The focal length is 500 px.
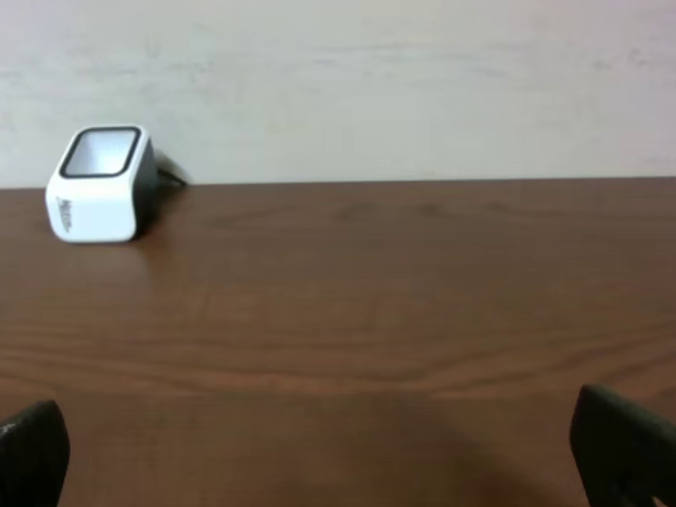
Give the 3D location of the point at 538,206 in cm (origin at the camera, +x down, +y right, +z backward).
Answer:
(-5.1, 21.4, -54.4)

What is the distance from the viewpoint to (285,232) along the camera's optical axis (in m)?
0.503

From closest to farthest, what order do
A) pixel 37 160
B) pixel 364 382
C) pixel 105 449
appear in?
pixel 105 449
pixel 364 382
pixel 37 160

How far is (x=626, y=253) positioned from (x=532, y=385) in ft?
0.684

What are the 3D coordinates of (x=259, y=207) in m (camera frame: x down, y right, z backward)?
(-0.051, -0.088, -0.554)

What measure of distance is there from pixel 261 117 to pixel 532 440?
432 mm

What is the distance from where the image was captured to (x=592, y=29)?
52.5 centimetres

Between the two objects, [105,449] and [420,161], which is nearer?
[105,449]

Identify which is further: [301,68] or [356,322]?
[301,68]

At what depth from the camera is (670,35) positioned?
1.735 ft

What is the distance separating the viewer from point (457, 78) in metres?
0.548

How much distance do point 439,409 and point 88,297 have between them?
0.298 m

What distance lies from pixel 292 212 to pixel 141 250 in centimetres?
16.1

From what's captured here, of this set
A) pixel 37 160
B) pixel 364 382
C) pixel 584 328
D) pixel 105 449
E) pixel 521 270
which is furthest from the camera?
pixel 37 160

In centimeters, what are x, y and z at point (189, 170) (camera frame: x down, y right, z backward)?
(-10.1, -18.2, -60.0)

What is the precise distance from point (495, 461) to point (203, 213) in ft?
1.288

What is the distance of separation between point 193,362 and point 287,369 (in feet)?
0.219

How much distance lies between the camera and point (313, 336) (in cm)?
36.5

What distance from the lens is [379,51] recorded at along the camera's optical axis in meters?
0.532

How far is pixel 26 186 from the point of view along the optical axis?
0.610m

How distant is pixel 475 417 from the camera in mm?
300

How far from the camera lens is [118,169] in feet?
1.574

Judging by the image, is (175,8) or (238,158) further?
(238,158)
